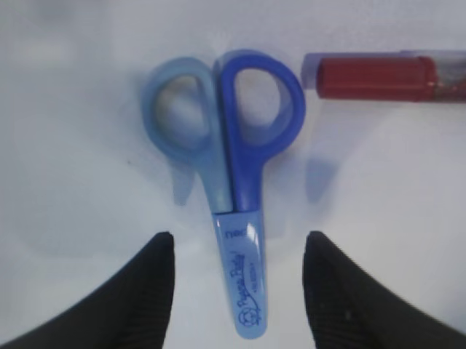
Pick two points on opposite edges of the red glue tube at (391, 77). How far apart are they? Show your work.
Actual size: about 1.3 cm
Opposite edges: (391, 57), (391, 99)
Size in the image = 99 - 57 = 42 px
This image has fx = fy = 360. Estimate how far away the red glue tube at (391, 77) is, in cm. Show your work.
Depth = focal length * actual size / size in the image = 360 * 1.3 / 42 = 11.1 cm
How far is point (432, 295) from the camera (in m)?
0.158
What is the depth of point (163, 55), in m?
0.114
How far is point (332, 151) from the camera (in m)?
0.128
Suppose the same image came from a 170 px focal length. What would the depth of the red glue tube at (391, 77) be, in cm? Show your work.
Depth = focal length * actual size / size in the image = 170 * 1.3 / 42 = 5.3 cm
